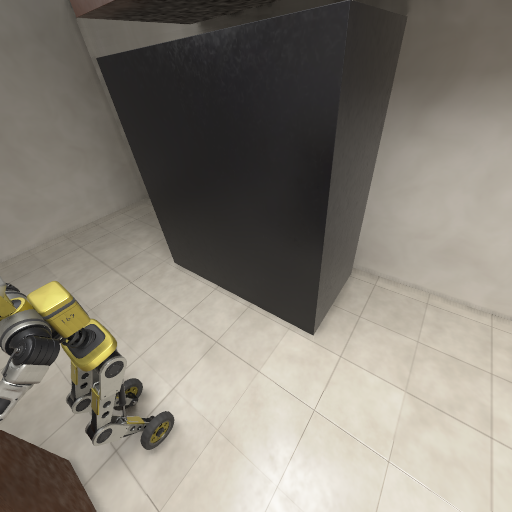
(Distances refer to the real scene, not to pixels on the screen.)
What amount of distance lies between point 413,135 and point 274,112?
1157mm

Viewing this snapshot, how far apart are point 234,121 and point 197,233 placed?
1.131m

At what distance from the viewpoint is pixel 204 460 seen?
141.9 centimetres

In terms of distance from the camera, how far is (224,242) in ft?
6.695

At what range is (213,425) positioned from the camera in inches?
61.23

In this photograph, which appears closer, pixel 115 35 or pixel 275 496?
pixel 275 496

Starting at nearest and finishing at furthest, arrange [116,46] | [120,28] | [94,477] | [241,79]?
[241,79]
[94,477]
[120,28]
[116,46]

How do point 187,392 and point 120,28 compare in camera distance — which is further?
point 120,28

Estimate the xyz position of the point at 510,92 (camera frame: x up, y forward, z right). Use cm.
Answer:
(91.0, 133.2, 141.7)

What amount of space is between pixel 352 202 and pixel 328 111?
767mm

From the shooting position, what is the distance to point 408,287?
2326mm

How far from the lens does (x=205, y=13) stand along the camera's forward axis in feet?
5.942

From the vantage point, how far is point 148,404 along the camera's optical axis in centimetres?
168.9

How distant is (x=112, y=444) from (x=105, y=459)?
0.074 metres

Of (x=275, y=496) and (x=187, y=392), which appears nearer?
(x=275, y=496)

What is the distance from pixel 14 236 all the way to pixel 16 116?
1.538m

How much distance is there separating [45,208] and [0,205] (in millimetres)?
453

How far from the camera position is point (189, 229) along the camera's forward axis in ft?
7.472

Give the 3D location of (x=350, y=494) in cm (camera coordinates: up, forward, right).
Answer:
(-125.3, 125.8, 49.7)

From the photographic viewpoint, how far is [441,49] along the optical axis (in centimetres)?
139.7

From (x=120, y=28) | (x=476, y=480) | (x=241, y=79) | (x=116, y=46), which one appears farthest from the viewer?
(x=116, y=46)

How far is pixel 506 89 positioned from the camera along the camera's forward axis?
1.335 meters

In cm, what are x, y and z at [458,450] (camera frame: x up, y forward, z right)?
(-110.4, 135.8, 114.9)
